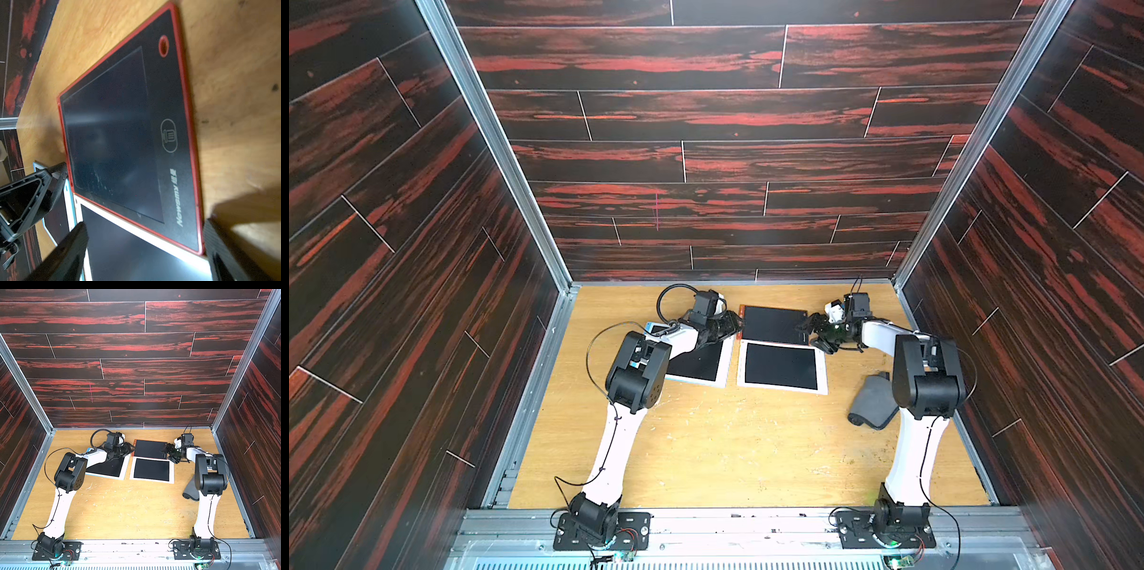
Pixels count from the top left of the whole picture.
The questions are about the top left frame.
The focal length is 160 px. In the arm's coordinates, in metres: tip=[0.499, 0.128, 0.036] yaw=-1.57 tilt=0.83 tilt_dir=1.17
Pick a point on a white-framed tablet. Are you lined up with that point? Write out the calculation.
White-framed tablet: at (133, 252)
Going straight down, the gripper lands at: (165, 211)
Error right in the picture ≈ -0.037 m
Error up in the picture ≈ -0.059 m
Picture right, in the arm's axes = (cos(yaw), sin(yaw)) = (cos(-1.57), sin(-1.57)) = (0.001, -1.000)
Picture up, in the arm's axes = (-sin(yaw), cos(yaw)) = (1.000, 0.001)
Move = error right × picture right + error up × picture up = -0.037 × (0.001, -1.000) + (-0.059) × (1.000, 0.001) = (-0.059, 0.037) m
Goal = tip + move = (0.499, 0.128) + (-0.059, 0.037) = (0.440, 0.165) m
Distance to move = √((-0.059)² + 0.037²) = 0.070 m
Lined up (within 0.02 m)? 0.070 ≥ 0.02, so no
